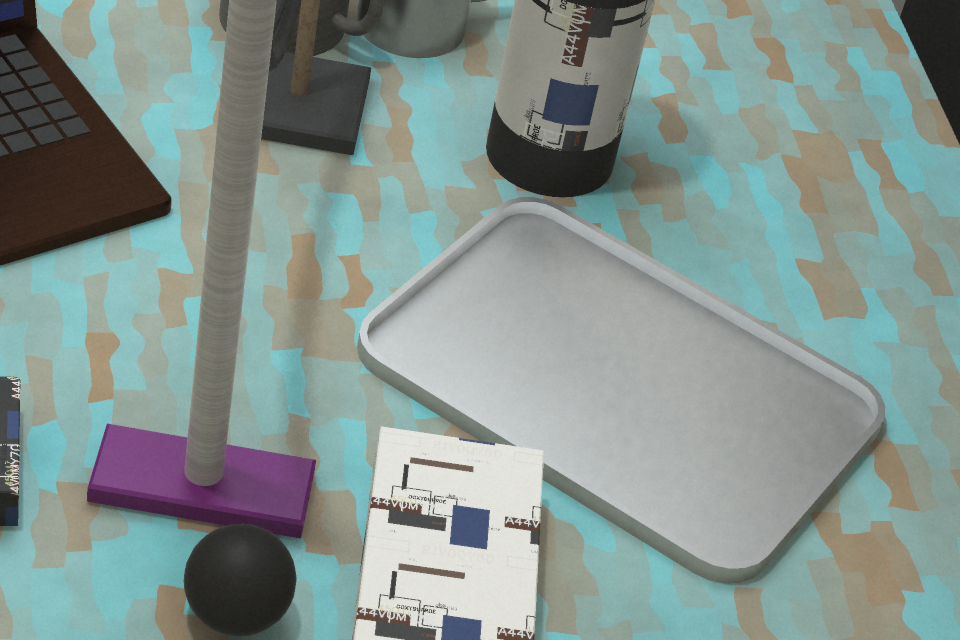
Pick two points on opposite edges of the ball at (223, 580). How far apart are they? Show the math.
Actual size: about 5.8 cm
Edge pixels: (184, 580), (296, 580)
Size in the image = 296 - 184 = 112 px
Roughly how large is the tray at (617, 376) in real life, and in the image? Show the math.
Actual size: about 28.8 cm
Edge pixels: (431, 261), (820, 501)
Size in the image = sqrt((820 - 431)^2 + (501 - 261)^2) = 457 px
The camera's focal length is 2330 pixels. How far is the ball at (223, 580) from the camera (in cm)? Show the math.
Depth = focal length * actual size / size in the image = 2330 * 5.8 / 112 = 120.7 cm
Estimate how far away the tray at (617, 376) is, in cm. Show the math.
Depth = focal length * actual size / size in the image = 2330 * 28.8 / 457 = 146.8 cm
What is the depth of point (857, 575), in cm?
134.6
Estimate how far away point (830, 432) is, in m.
1.424
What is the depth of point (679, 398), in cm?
142.5
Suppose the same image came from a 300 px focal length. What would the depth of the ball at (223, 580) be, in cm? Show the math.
Depth = focal length * actual size / size in the image = 300 * 5.8 / 112 = 15.5 cm
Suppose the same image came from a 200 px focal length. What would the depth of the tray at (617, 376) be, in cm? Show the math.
Depth = focal length * actual size / size in the image = 200 * 28.8 / 457 = 12.6 cm
